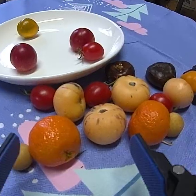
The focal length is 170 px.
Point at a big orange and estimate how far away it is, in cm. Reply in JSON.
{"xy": [54, 140], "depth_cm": 12.7}
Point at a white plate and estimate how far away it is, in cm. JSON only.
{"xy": [109, 58], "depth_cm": 21.0}
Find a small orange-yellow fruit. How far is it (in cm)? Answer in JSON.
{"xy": [194, 81], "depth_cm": 18.5}
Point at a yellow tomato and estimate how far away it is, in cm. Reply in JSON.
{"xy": [27, 28], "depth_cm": 29.8}
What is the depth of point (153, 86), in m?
0.220
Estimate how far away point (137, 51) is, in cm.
28.5
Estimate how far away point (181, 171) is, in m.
0.065
